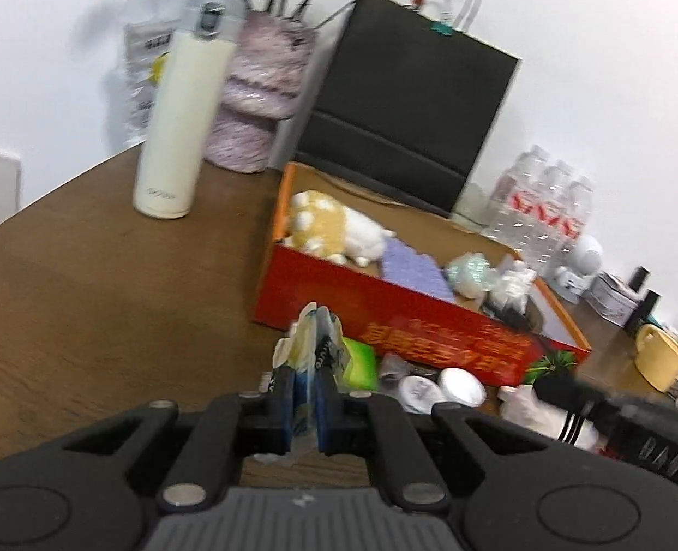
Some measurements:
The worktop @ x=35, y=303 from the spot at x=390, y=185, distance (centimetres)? 48.4 cm
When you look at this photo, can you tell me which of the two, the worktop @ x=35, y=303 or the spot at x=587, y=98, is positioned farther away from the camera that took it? the spot at x=587, y=98
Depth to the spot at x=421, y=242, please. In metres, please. 0.524 m
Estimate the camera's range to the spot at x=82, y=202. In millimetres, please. 349 mm
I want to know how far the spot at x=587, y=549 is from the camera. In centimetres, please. 4.1 cm
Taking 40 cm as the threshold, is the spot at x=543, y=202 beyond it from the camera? yes
